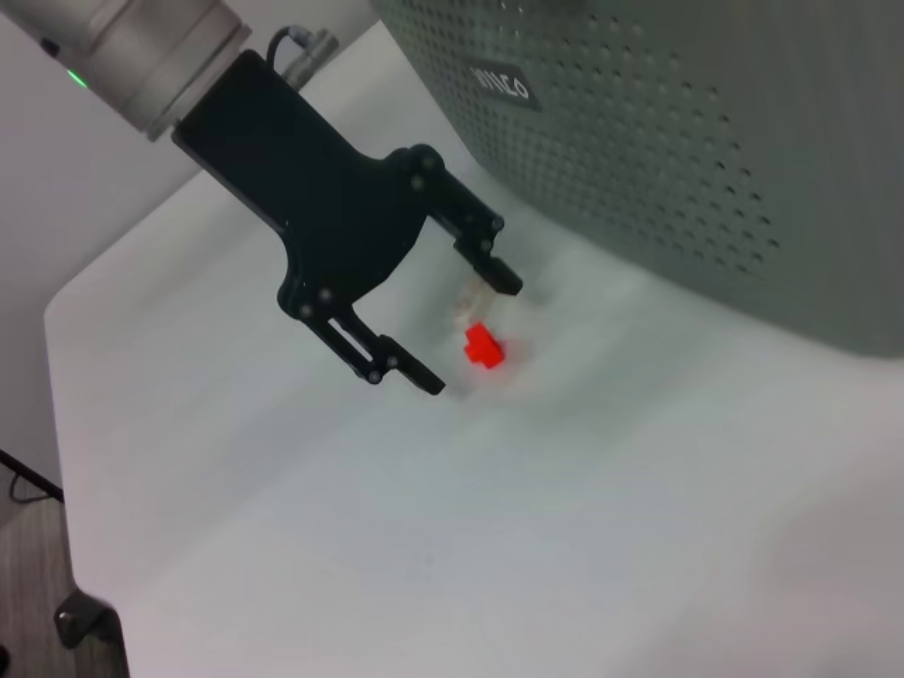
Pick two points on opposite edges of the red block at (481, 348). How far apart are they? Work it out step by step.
Real size ≈ 2.4 cm
Opposite edges: (466, 329), (496, 366)
Size in the image = sqrt((496 - 466)^2 + (366 - 329)^2) = 48 px
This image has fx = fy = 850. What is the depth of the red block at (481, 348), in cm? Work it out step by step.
Depth = focal length * real size / size in the image = 850 * 2.4 / 48 = 42.5 cm
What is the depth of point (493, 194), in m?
0.50
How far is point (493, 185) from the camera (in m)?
0.50
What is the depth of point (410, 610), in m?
0.34
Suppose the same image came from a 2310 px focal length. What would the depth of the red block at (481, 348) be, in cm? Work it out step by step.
Depth = focal length * real size / size in the image = 2310 * 2.4 / 48 = 115.5 cm
